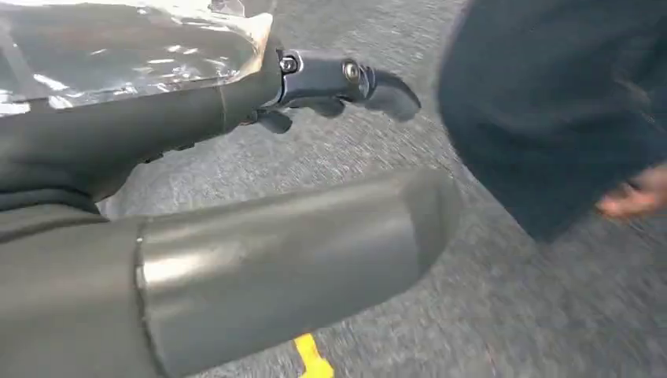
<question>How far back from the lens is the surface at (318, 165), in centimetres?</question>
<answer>The depth is 87.2 centimetres.</answer>
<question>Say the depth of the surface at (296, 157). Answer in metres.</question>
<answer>About 0.925 metres from the camera.</answer>
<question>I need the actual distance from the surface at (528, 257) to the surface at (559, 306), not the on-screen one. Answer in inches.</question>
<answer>~3.2 inches</answer>
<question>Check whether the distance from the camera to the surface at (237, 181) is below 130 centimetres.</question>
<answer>yes</answer>
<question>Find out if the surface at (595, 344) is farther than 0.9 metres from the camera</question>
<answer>no</answer>
